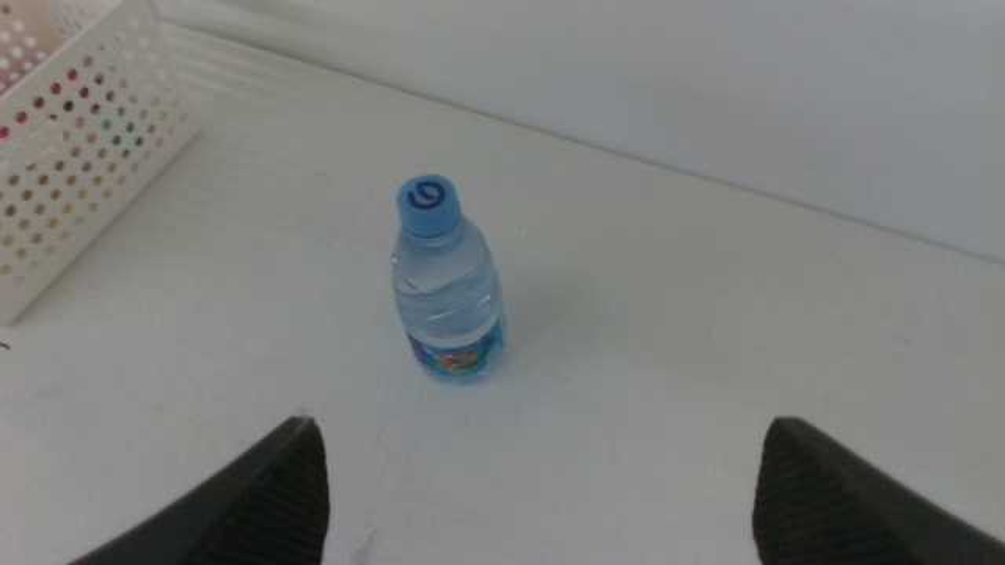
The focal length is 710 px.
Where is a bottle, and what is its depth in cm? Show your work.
Pixel: (445, 283)
Edge pixels: (393, 285), (494, 268)
Size in pixels = sqrt((494 - 393)^2 + (285 - 268)^2) = 102 px
True size: about 5.9 cm
Distance = focal length * true size / size in pixels = 710 * 5.9 / 102 = 41.1 cm
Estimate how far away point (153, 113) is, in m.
0.581
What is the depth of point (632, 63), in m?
0.527
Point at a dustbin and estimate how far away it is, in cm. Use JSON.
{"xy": [79, 142], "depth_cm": 51.9}
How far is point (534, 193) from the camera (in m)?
0.578
